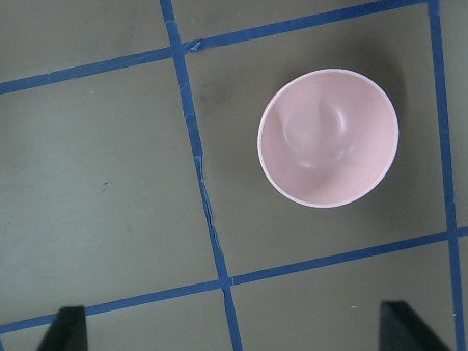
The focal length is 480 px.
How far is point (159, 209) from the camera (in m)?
0.470
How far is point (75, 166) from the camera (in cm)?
45.6
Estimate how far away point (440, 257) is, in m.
0.493
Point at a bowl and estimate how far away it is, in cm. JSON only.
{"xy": [329, 130], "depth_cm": 45.3}
